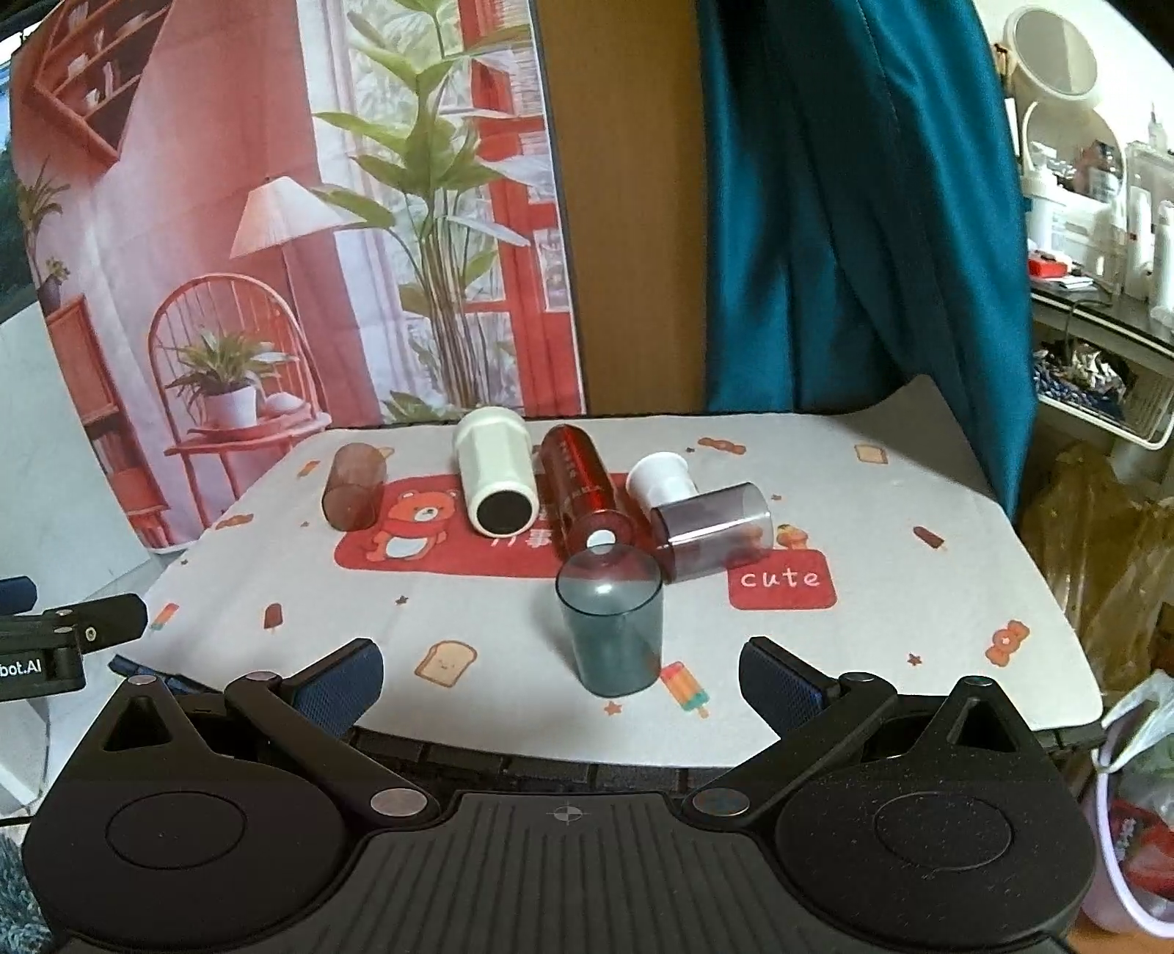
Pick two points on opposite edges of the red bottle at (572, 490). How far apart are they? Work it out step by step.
Actual size ≈ 5.9 cm
Edges: (551, 497), (610, 479)
Apparent size = √((610 − 551)² + (497 − 479)²) = 62 px
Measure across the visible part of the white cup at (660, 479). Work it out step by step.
Actual size ≈ 6.1 cm
Edges: (628, 492), (688, 469)
Apparent size = √((688 − 628)² + (492 − 469)²) = 64 px
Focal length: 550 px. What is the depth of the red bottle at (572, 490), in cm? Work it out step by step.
Distance from the camera = focal length × actual size / apparent size = 550 × 5.9 / 62 = 52.3 cm
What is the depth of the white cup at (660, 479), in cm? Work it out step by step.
Distance from the camera = focal length × actual size / apparent size = 550 × 6.1 / 64 = 52.4 cm
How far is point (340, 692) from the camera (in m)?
0.10
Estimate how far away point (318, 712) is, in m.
0.10
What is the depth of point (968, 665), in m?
0.33
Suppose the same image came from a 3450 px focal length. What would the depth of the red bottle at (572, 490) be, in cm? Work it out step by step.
Distance from the camera = focal length × actual size / apparent size = 3450 × 5.9 / 62 = 328.3 cm
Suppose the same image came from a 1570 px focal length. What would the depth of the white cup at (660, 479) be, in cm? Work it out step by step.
Distance from the camera = focal length × actual size / apparent size = 1570 × 6.1 / 64 = 149.6 cm
